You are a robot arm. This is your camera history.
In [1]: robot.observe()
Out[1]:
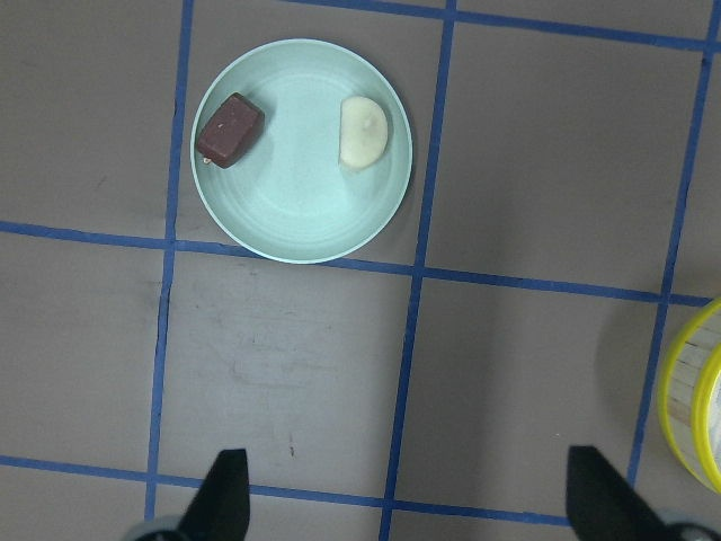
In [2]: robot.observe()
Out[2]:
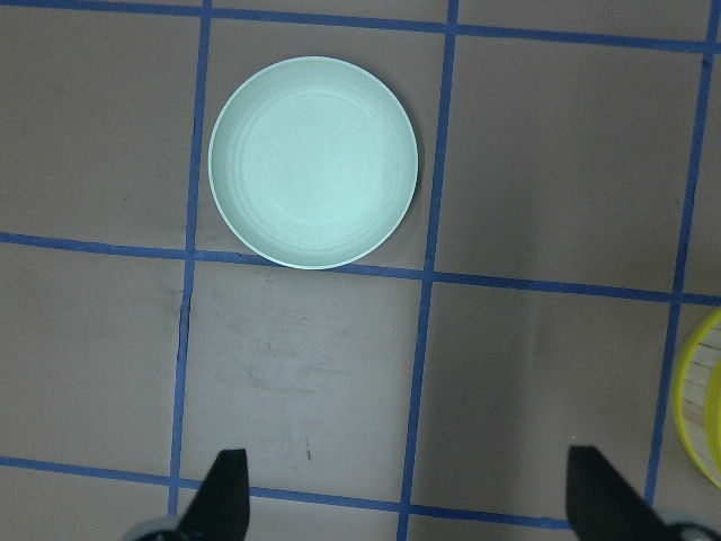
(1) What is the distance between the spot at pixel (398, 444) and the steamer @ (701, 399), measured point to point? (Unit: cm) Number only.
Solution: 28.3
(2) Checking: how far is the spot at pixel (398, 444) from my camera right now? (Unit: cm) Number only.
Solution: 53.2
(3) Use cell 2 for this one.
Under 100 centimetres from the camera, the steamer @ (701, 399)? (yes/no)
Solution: yes
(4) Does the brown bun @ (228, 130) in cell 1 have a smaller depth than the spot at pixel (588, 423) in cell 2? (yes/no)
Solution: yes
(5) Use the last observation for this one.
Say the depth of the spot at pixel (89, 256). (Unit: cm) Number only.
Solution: 53.7
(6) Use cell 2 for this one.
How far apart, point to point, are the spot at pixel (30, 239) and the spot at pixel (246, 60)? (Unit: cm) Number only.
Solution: 29.0
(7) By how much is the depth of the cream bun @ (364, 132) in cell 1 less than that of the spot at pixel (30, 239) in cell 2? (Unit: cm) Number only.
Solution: 8.5
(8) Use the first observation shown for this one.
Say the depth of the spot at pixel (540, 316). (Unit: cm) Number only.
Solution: 51.1
